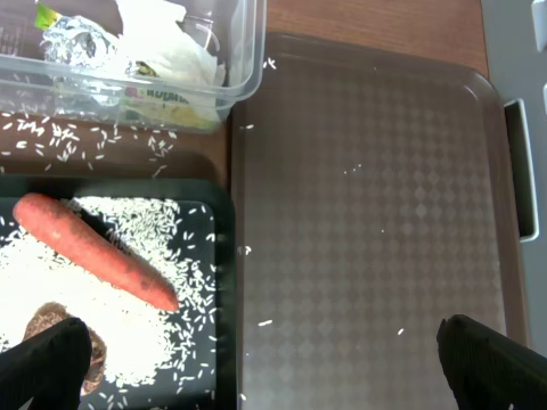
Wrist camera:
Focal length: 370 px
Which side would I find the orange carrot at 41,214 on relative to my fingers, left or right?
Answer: Left.
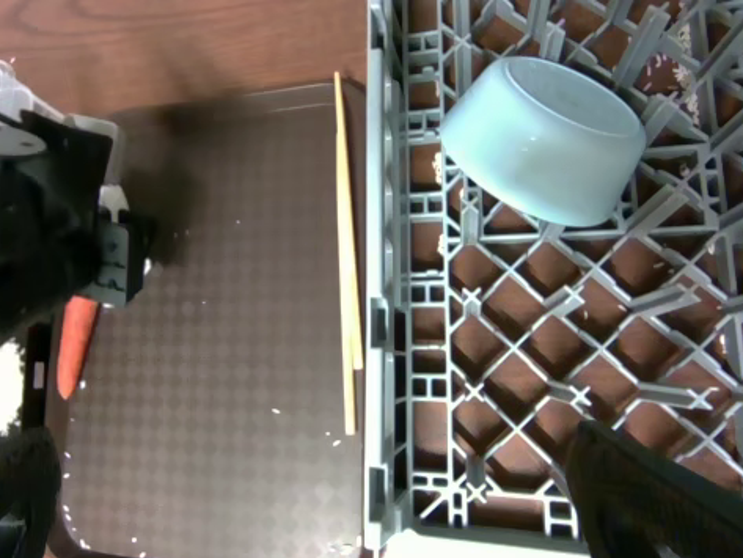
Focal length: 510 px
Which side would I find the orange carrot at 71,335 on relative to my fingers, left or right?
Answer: Left.
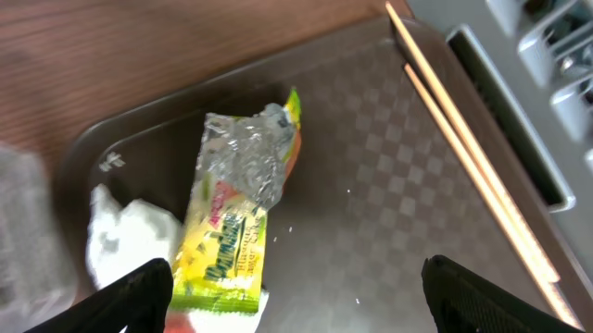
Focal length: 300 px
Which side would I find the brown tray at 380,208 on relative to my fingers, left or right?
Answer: Right.
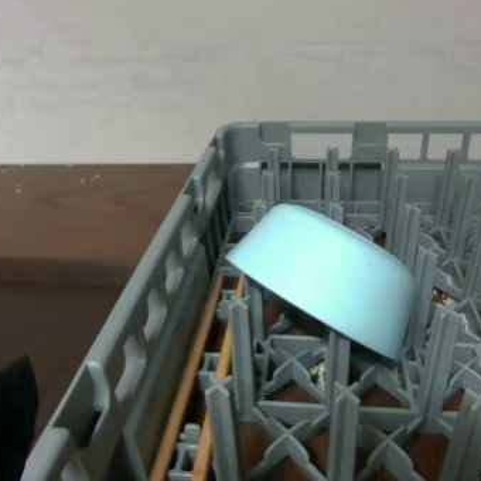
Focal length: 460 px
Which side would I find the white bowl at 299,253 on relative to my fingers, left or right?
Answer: Right.
